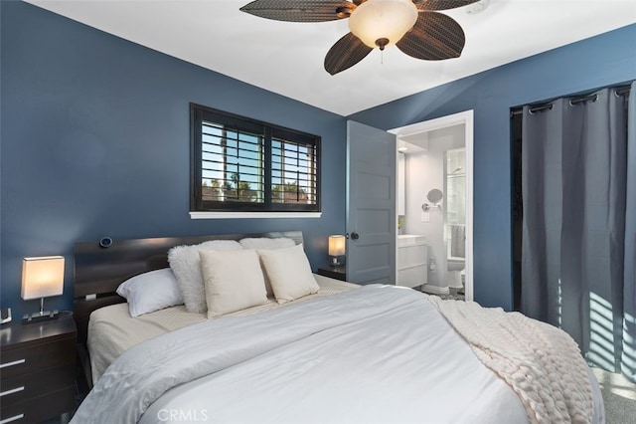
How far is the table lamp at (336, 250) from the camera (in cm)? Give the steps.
Opposite edges: (337, 234), (336, 266)
Actual size ≈ 37.9 cm
Size in the image = √((337 - 336)² + (266 - 234)²) = 32 px
Focal length ≈ 300 px
Distance = focal length × actual size / size in the image = 300 × 37.9 / 32 = 355.3 cm
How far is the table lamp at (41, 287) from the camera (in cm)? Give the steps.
Opposite edges: (42, 256), (42, 319)
Actual size ≈ 37.3 cm
Size in the image = 319 - 256 = 63 px
Distance = focal length × actual size / size in the image = 300 × 37.3 / 63 = 177.6 cm
